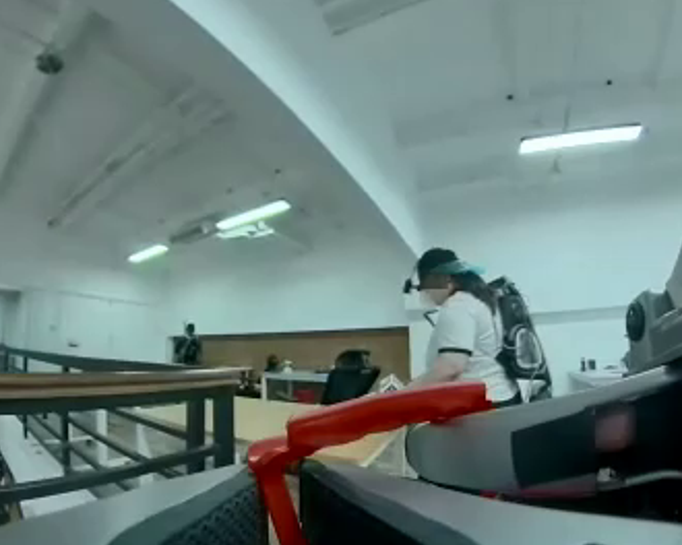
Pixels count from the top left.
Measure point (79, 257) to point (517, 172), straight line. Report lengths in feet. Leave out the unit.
23.7
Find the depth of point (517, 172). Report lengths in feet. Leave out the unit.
12.3
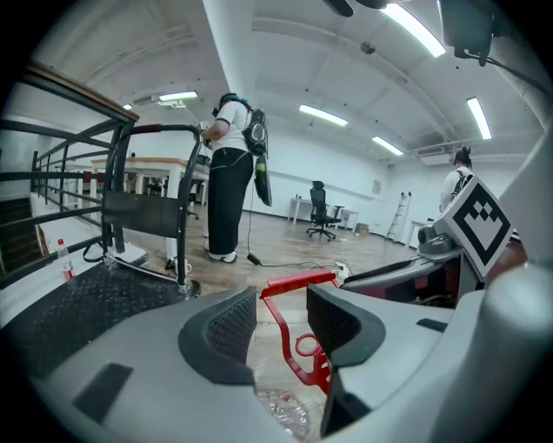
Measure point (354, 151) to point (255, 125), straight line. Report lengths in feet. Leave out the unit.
15.2
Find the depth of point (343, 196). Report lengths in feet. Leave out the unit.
14.3
